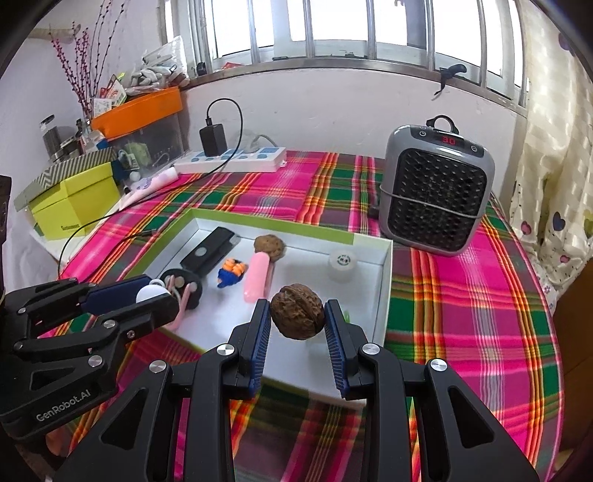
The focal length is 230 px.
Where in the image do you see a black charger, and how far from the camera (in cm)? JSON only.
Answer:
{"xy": [213, 141], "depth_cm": 40.7}

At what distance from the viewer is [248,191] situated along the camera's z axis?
35.3 cm

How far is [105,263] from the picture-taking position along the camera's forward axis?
25.5 centimetres

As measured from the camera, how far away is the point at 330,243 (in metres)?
0.23

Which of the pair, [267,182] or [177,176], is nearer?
[267,182]

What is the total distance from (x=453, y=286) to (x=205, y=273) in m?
0.26

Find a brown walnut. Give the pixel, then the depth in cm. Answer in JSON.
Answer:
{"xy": [296, 316], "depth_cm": 10.4}

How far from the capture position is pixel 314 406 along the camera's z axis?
0.13 m

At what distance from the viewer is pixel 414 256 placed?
0.740 ft

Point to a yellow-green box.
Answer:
[74, 202]

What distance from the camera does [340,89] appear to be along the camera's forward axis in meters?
0.41

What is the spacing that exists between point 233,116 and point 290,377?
598 mm

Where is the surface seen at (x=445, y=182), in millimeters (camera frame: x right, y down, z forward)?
(137, -60, 169)

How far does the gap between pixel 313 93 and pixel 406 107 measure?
21.1cm

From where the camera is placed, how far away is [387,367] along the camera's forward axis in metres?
0.07

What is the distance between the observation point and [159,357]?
0.526ft

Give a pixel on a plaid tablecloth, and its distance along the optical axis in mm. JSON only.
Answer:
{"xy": [463, 296], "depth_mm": 183}

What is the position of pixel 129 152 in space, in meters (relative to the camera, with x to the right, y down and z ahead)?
(-0.430, -0.250, 0.441)

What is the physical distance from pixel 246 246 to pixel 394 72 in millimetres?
470

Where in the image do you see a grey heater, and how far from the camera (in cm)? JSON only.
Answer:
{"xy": [436, 193], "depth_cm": 18.1}

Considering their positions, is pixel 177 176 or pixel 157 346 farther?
pixel 177 176
